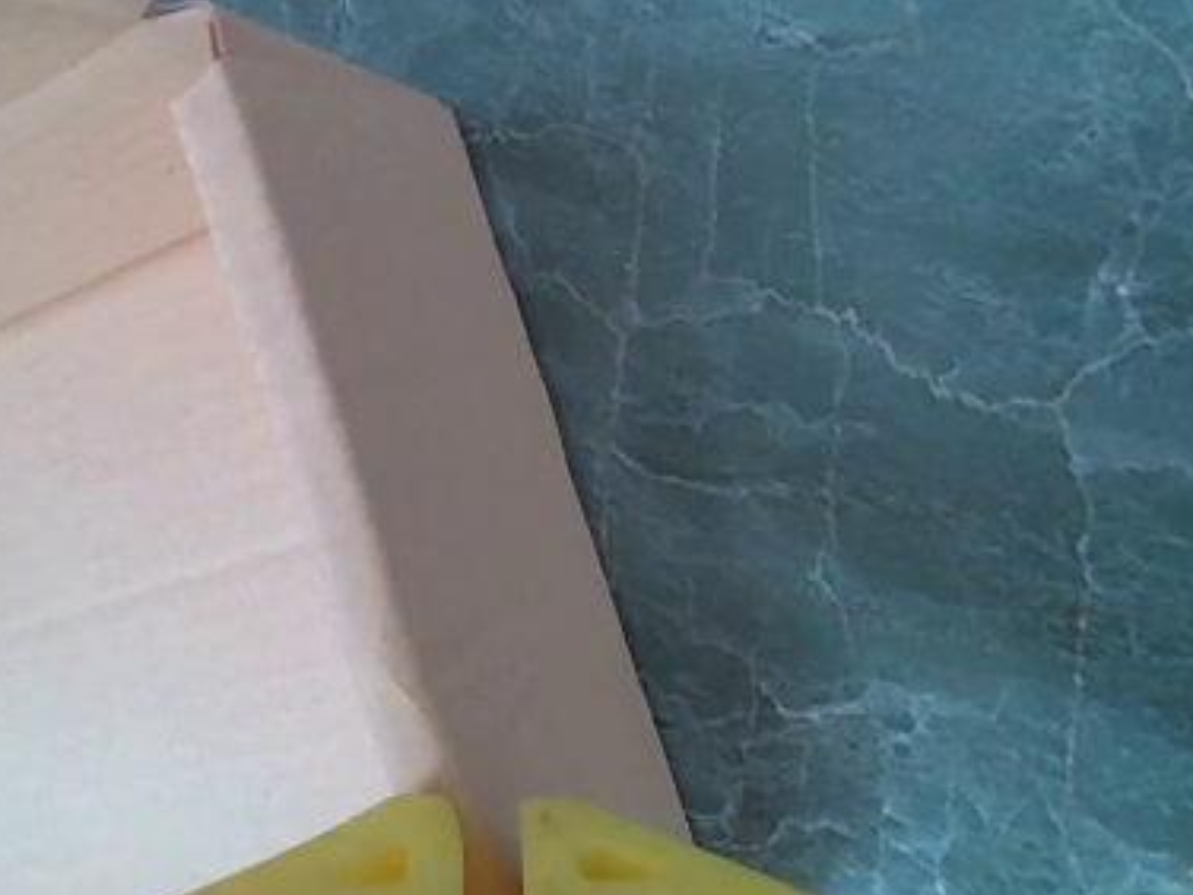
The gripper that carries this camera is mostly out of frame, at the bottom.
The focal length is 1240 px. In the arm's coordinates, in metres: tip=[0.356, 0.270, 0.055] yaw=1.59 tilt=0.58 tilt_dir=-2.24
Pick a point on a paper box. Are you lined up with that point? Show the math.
Paper box: at (46, 563)
Spot straight below the gripper: (631, 741)
Error right in the picture: about -0.075 m
Error up in the picture: about 0.009 m
Picture right, in the arm's axes = (cos(yaw), sin(yaw)) = (cos(1.59), sin(1.59)) = (-0.019, 1.000)
Picture up, in the arm's axes = (-sin(yaw), cos(yaw)) = (-1.000, -0.019)
Move = error right * picture right + error up * picture up = -0.075 * (-0.019, 1.000) + 0.009 * (-1.000, -0.019) = (-0.008, -0.075) m
Goal = tip + move = (0.356, 0.270) + (-0.008, -0.075) = (0.348, 0.195) m
Length of the move = sqrt((-0.008)^2 + (-0.075)^2) = 0.075 m
Lined up (within 0.02 m)? 0.075 >= 0.02, so no
